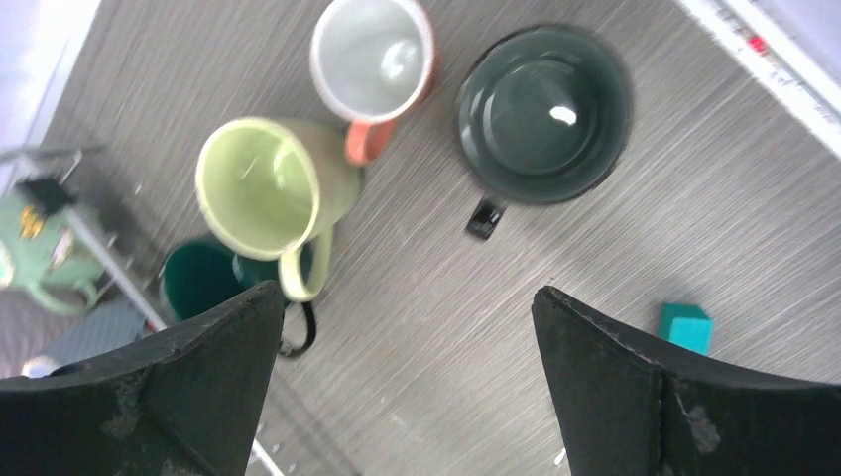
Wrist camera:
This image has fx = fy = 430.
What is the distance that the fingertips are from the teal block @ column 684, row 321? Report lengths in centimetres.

Approximately 23.7 centimetres

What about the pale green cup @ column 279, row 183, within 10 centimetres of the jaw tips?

Nope

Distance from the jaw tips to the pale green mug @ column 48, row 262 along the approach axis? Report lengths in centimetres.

Approximately 12.4 centimetres

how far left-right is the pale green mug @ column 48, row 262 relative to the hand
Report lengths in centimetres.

29.0 centimetres to the left

